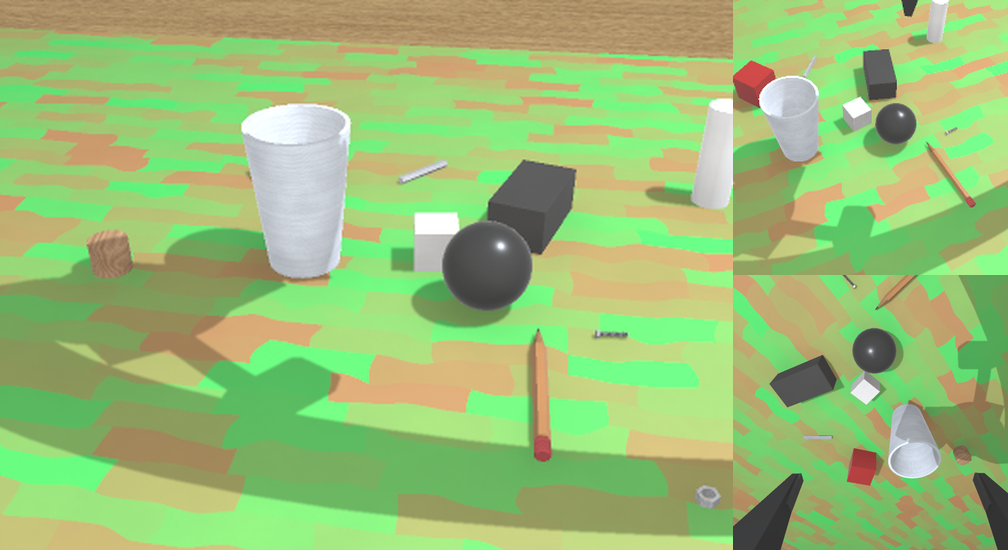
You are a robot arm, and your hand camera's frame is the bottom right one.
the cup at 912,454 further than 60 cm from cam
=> No.
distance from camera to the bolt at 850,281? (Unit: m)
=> 0.276
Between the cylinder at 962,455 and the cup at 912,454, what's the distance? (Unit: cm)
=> 11.3
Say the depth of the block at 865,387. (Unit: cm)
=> 32.6
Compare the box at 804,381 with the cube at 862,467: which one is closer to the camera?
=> box
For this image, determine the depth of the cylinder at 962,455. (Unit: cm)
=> 40.5
